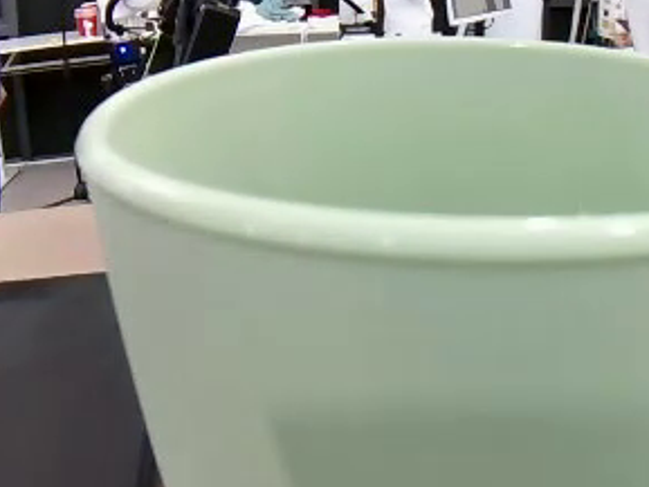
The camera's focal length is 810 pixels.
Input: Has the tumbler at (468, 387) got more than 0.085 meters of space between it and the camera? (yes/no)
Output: No
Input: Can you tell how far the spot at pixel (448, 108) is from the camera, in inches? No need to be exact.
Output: 5 inches
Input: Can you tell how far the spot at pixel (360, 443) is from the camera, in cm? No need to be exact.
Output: 6 centimeters
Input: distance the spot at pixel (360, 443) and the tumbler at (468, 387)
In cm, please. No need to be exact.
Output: 1 centimeter
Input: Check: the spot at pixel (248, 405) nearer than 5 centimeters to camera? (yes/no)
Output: No
